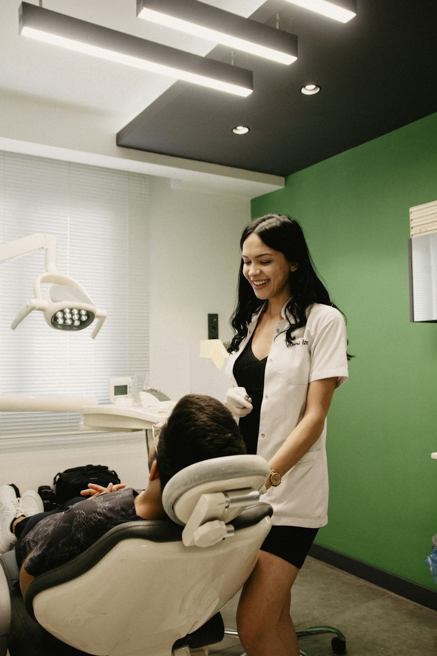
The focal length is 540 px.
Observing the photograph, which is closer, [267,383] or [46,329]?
[267,383]

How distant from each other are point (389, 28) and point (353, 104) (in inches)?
24.0

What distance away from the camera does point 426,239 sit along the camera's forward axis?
2.37 metres

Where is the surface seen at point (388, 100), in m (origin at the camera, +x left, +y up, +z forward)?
(-0.80, 1.08, 2.55)

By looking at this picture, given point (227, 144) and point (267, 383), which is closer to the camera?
point (267, 383)

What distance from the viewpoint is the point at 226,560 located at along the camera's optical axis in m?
1.10

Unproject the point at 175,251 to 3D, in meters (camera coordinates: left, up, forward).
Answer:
(0.31, 0.55, 3.86)

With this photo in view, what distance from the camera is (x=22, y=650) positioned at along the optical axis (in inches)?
47.4

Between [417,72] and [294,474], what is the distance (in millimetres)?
1804

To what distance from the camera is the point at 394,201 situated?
9.54 ft

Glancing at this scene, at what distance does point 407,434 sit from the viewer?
280 cm

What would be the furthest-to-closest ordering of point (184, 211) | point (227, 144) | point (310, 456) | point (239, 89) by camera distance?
1. point (184, 211)
2. point (227, 144)
3. point (239, 89)
4. point (310, 456)

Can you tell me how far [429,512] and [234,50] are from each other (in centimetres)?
235

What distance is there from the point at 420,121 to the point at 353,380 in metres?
1.43

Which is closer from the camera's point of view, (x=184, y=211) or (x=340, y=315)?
(x=340, y=315)

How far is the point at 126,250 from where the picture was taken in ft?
11.9

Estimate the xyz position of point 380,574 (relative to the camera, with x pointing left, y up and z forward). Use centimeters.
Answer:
(-87, -132, 287)

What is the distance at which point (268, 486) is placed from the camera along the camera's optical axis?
51.6 inches

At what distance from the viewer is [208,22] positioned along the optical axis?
5.74 feet

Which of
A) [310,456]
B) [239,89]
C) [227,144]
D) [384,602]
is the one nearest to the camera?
[310,456]

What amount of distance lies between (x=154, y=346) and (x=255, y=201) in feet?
4.52

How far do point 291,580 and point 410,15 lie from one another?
1.91 meters

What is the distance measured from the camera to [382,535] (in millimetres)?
2926
